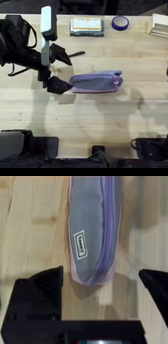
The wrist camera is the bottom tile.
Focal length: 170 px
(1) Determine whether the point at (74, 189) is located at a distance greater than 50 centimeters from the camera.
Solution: no
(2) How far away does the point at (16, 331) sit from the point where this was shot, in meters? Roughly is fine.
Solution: ~0.09 meters
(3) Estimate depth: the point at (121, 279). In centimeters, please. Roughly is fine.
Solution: ~31 centimeters
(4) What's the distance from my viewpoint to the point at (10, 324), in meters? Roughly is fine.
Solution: ~0.09 meters
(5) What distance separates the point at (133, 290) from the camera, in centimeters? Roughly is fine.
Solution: ~31 centimeters
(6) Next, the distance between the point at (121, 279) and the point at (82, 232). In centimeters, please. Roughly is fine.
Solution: ~12 centimeters
